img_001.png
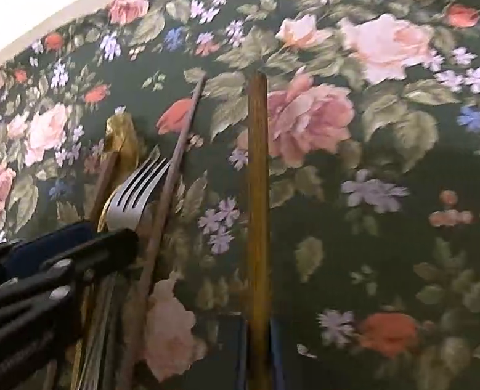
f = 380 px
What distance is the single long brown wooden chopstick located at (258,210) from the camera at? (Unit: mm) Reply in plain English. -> The z-distance from the camera to the single long brown wooden chopstick located at (258,210) is 130 millimeters.
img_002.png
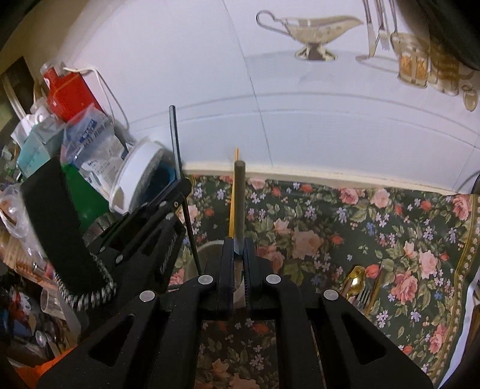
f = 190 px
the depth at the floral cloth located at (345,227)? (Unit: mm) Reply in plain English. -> The floral cloth located at (345,227) has a depth from the camera of 288 millimeters.
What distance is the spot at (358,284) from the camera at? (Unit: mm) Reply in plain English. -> The spot at (358,284) is at a depth of 217 millimeters.
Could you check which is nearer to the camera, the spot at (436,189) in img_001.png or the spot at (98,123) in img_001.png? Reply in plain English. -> Looking at the spot at (436,189) in img_001.png and the spot at (98,123) in img_001.png, the camera sits closer to the spot at (436,189) in img_001.png.
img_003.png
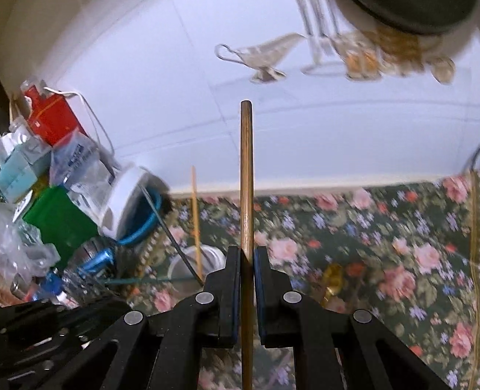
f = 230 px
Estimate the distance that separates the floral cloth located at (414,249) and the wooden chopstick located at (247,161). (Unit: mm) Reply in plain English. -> distance from the floral cloth located at (414,249) to the wooden chopstick located at (247,161) is roughly 349 millimeters
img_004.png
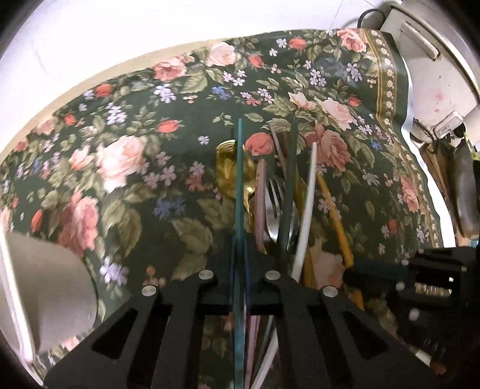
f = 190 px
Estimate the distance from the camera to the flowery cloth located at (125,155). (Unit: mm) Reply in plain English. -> The distance between the lens and the flowery cloth located at (125,155) is 145 millimeters.
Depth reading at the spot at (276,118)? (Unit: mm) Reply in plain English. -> From the lens, the spot at (276,118) is about 181 millimeters away.
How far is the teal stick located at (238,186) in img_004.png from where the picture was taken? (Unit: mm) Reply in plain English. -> Relative to the camera, the teal stick located at (238,186) in img_004.png sits at a depth of 131 millimeters.
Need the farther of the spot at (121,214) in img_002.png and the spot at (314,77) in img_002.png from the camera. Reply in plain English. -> As for the spot at (121,214) in img_002.png and the spot at (314,77) in img_002.png, the farther away is the spot at (121,214) in img_002.png.
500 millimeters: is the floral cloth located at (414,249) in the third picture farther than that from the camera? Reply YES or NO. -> NO
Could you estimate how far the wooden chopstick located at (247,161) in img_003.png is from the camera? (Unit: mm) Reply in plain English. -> The distance between the lens and the wooden chopstick located at (247,161) in img_003.png is 134 millimeters.
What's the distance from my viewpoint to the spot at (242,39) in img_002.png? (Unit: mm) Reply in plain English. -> Looking through the camera, the spot at (242,39) in img_002.png is about 181 millimeters away.
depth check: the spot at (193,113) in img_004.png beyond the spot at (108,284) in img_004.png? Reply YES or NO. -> YES
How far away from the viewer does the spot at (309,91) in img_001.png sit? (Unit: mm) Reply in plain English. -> Along the camera's viewing axis, the spot at (309,91) in img_001.png is 203 millimeters out.
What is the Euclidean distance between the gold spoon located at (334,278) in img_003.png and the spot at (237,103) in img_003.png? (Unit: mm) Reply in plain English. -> Between the gold spoon located at (334,278) in img_003.png and the spot at (237,103) in img_003.png, the distance is 323 millimeters.
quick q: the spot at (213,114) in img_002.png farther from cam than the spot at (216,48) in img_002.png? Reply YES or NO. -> YES
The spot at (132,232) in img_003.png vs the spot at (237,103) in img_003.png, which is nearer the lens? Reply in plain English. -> In the comparison between the spot at (132,232) in img_003.png and the spot at (237,103) in img_003.png, the closer to the camera is the spot at (237,103) in img_003.png.
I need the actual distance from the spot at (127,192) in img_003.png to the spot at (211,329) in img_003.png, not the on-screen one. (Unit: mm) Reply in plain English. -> Taking depth into account, the spot at (127,192) in img_003.png and the spot at (211,329) in img_003.png are 434 millimeters apart.
